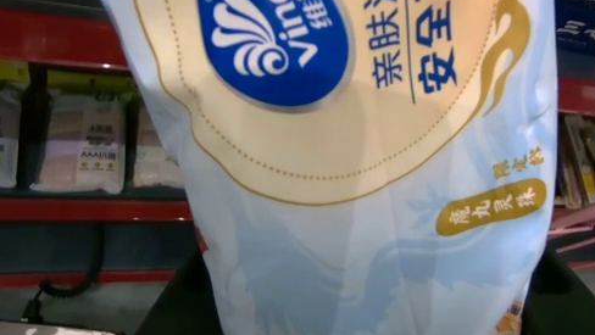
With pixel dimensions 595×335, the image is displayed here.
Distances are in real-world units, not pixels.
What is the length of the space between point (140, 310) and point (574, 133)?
1.180 meters

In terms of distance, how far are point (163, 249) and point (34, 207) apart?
0.410 m

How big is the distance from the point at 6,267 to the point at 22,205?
0.435m

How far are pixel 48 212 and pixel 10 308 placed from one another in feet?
1.619

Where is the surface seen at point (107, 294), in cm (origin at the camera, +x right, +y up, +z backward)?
(-48.4, -32.6, -103.5)

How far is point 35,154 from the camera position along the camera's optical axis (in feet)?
2.257

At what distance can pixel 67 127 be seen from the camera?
0.705 meters

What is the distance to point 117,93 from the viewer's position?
75.7 centimetres

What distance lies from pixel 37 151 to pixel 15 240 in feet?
1.461

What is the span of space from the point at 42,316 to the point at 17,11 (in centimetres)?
92.2

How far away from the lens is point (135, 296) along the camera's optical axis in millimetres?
1043

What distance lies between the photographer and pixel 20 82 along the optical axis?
2.344 feet

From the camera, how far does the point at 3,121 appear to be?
2.231 feet

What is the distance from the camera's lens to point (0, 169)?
0.649 metres

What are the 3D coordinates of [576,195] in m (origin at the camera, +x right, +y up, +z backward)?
(0.639, -0.064, -0.864)

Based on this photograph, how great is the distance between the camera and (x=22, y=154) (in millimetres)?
680

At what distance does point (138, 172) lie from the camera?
0.703 m

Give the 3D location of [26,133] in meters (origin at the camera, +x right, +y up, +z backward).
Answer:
(-0.450, 0.056, -0.697)
